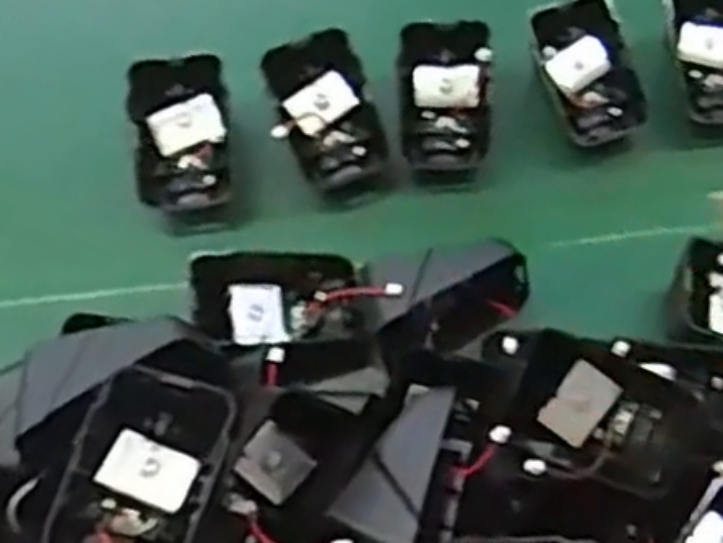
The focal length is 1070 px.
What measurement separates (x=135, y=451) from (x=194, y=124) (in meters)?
0.166

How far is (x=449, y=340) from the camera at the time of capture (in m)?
0.465

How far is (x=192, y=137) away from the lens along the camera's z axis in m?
0.499

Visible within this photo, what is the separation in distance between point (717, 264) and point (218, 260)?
0.203 metres

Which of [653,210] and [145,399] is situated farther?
[653,210]

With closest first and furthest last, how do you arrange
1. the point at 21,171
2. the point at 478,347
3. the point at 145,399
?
the point at 145,399, the point at 478,347, the point at 21,171

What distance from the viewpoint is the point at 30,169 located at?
0.527m

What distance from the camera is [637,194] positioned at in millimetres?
494

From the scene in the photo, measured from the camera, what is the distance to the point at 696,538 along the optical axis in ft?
1.299

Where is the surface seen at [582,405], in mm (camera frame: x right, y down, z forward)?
(83, 51, 400)

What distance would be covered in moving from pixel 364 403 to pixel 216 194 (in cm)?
13.5

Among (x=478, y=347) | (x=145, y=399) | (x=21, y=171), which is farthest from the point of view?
(x=21, y=171)

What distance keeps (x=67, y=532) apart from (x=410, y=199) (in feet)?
0.716

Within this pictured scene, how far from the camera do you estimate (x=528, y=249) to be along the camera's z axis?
493 millimetres

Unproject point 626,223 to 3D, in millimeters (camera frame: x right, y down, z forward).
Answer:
(123, -22, 486)

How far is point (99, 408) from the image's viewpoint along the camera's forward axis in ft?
1.250

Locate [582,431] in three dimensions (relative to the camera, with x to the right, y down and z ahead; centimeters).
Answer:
(8.3, 6.0, 39.9)

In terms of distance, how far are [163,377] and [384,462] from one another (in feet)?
0.269

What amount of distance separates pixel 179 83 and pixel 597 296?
210 mm

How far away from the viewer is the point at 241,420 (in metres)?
0.383

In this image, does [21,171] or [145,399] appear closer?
[145,399]

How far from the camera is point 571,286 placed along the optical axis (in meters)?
0.482
